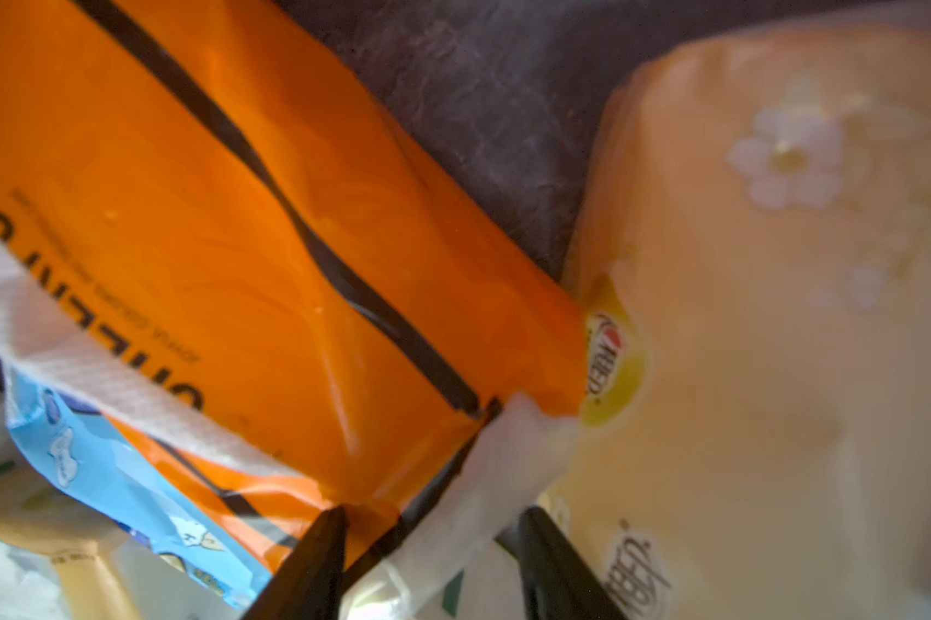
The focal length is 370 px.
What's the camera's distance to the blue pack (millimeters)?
135
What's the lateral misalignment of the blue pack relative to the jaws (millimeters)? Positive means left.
+132
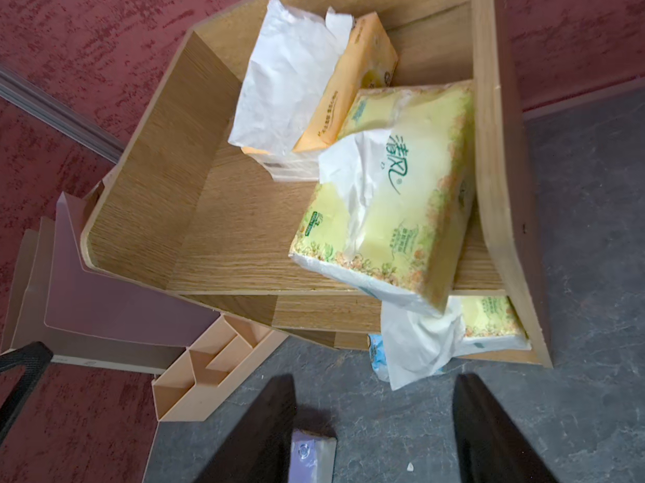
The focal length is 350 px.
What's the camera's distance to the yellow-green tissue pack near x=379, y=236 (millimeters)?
186
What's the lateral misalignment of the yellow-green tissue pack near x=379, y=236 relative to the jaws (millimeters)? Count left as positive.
-5
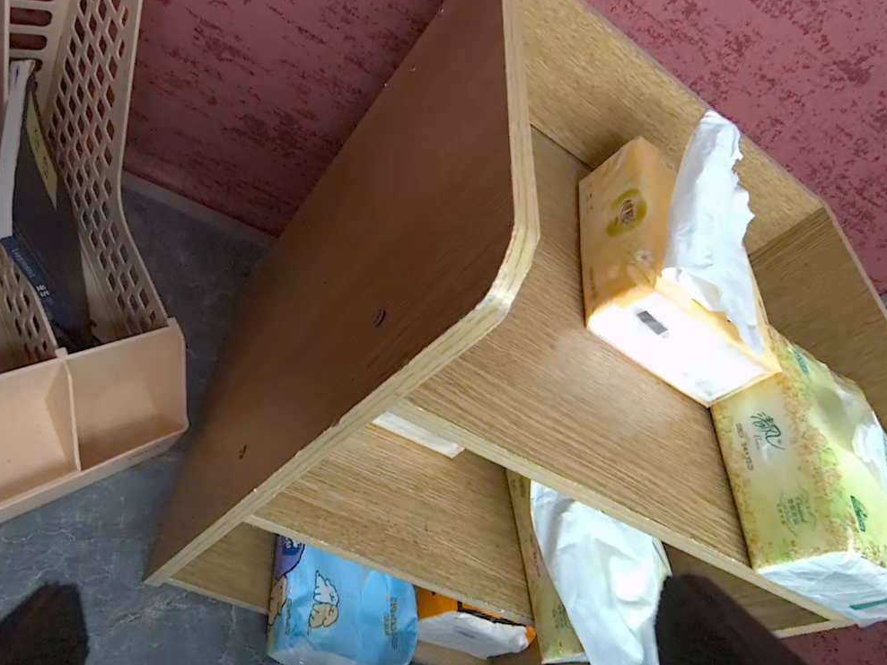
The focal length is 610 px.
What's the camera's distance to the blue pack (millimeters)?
439
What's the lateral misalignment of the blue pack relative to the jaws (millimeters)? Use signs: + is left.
+24
